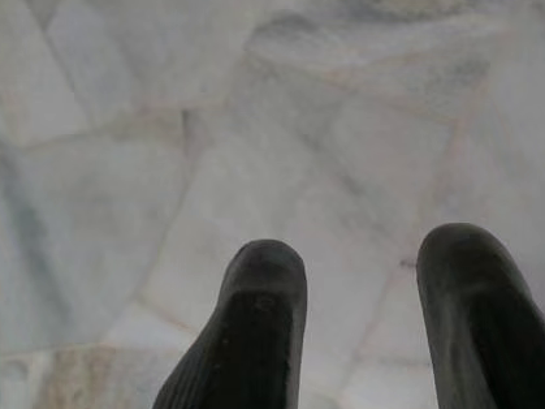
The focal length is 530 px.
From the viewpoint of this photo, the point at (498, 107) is 64.1 cm away.
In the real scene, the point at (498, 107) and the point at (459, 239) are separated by 61.8 cm, point to point.
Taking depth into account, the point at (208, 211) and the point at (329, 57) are 26.8 cm apart.
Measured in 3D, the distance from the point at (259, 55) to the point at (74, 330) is 48.3 cm.
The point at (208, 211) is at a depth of 74.9 cm.
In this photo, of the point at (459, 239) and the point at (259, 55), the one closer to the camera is the point at (459, 239).
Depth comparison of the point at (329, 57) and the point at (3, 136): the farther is the point at (3, 136).
